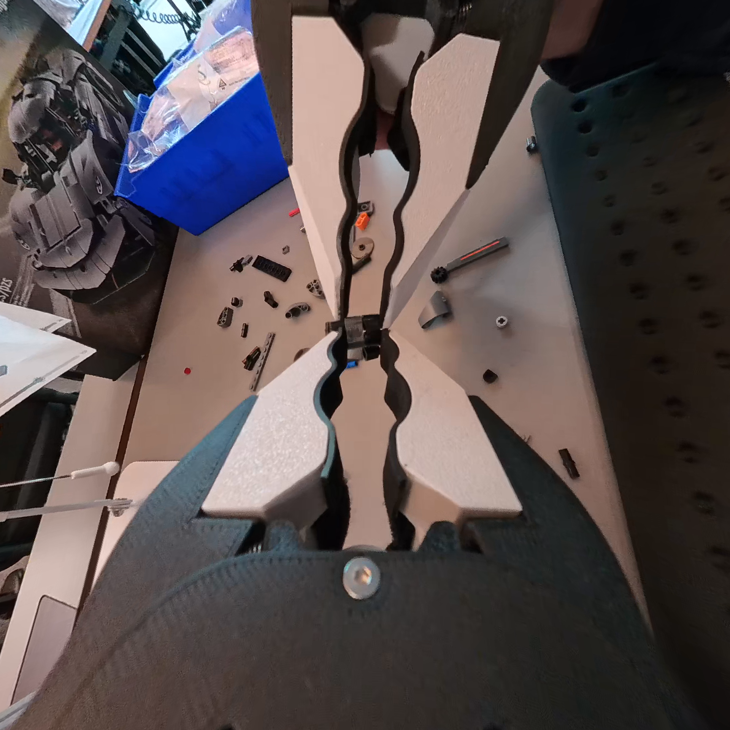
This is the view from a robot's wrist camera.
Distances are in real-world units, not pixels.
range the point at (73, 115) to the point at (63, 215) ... 13.7 cm
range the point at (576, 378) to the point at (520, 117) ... 23.2 cm
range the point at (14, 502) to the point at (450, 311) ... 135.1 cm
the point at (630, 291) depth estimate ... 17.3 cm
